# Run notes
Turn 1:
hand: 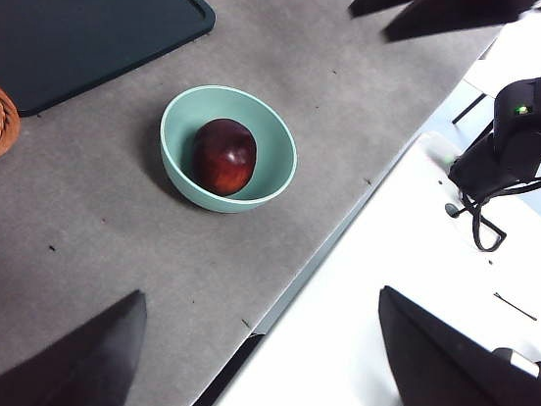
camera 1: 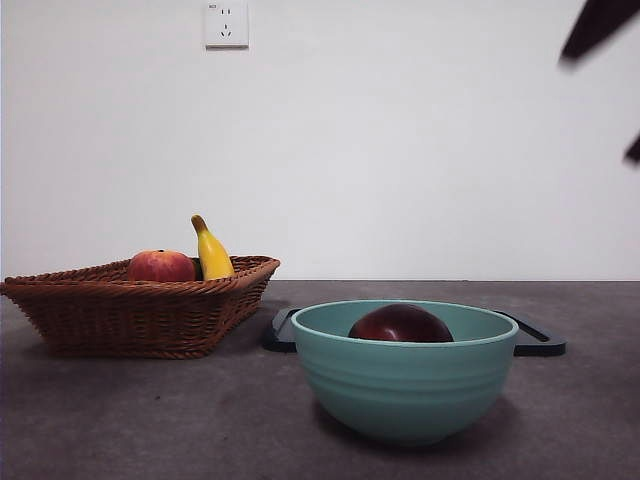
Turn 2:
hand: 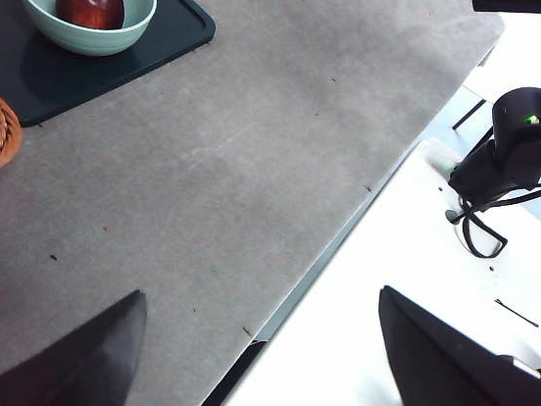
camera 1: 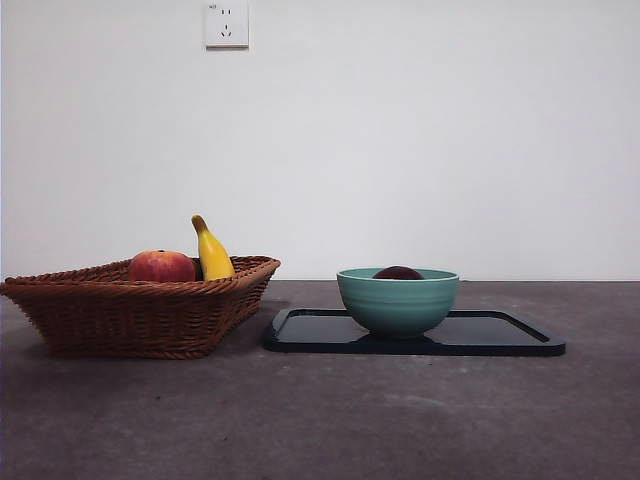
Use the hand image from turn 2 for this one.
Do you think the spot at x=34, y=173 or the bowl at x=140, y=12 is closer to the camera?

the spot at x=34, y=173

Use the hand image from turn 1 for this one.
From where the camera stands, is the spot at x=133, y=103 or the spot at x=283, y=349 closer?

the spot at x=283, y=349

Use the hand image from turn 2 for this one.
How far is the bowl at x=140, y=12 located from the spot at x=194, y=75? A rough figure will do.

8 centimeters

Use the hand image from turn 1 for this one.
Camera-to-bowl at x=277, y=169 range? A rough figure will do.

41 centimeters

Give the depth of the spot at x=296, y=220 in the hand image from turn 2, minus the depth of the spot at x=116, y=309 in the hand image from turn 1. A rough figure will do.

33 centimeters

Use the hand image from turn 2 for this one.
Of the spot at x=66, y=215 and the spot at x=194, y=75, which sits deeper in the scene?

the spot at x=194, y=75

